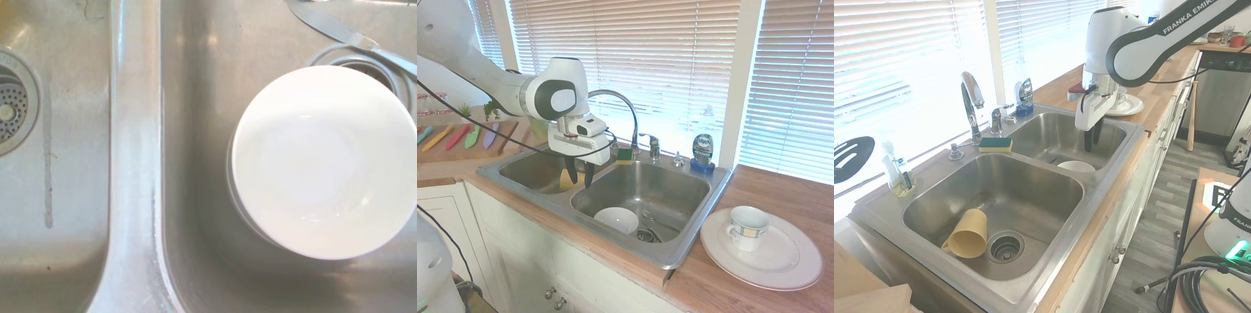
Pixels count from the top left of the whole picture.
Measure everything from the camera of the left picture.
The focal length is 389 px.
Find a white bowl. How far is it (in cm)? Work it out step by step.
Position in the image: (322, 162)
Opposite edges: (322, 65), (322, 258)
Span in pixels = 258 - 65 = 193 px
Physical span ~ 14.8 cm
Depth = focal length * physical span / span in pixels = 389 * 14.8 / 193 = 29.8 cm
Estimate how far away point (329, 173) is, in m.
0.321
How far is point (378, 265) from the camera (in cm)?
38.8
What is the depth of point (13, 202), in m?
0.402
